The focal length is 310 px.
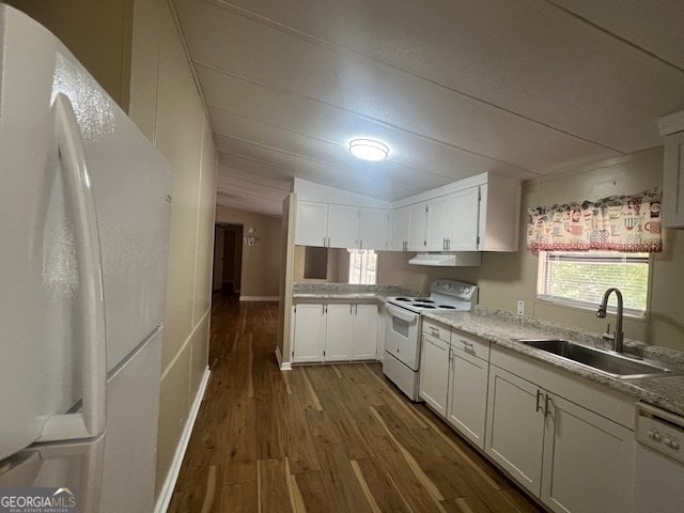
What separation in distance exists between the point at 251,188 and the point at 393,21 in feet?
14.4

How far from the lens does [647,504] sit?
4.17 ft

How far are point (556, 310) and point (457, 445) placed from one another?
1277mm

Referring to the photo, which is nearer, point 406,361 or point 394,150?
point 394,150

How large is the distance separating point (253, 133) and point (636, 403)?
3035mm

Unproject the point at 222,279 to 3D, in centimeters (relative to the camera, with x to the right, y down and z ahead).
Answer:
(-394, 76, 1036)

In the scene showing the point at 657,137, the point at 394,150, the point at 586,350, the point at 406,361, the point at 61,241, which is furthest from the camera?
the point at 406,361

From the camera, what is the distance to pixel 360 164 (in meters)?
3.03

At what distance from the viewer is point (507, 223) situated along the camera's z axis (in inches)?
107

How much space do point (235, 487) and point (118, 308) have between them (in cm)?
182

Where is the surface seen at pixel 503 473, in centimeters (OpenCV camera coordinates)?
(108, 145, 209)

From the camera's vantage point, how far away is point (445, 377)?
8.79 ft

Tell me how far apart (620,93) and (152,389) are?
85.9 inches

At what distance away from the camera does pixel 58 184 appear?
41 centimetres

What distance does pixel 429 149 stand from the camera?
2400 millimetres

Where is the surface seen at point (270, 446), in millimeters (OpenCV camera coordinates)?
(-520, 1387, 2293)

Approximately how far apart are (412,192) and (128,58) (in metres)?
3.10

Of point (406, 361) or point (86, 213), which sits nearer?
point (86, 213)

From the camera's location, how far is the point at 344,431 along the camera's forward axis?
254 centimetres

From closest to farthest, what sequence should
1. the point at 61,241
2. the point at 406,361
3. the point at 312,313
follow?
the point at 61,241 < the point at 406,361 < the point at 312,313

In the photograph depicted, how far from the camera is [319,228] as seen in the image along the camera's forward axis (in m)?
4.04

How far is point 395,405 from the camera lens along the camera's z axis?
9.91ft

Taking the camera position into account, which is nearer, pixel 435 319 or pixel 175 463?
pixel 175 463
